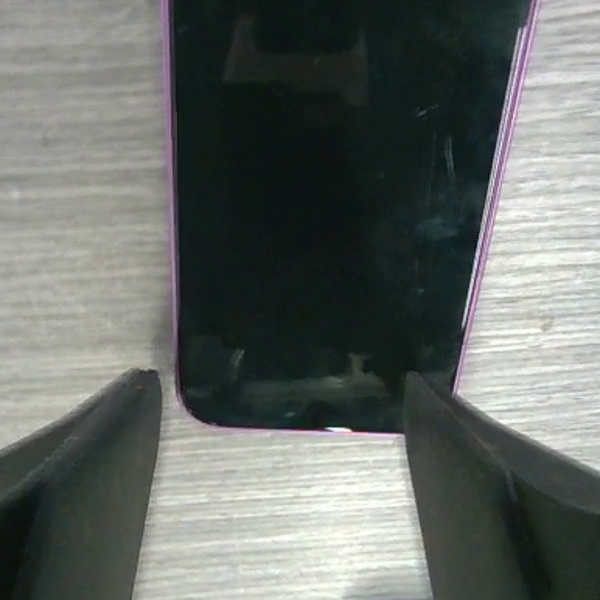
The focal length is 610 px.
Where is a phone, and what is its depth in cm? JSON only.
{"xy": [344, 67], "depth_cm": 12.4}
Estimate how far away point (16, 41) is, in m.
0.126
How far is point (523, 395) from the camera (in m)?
0.164
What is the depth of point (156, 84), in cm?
13.0
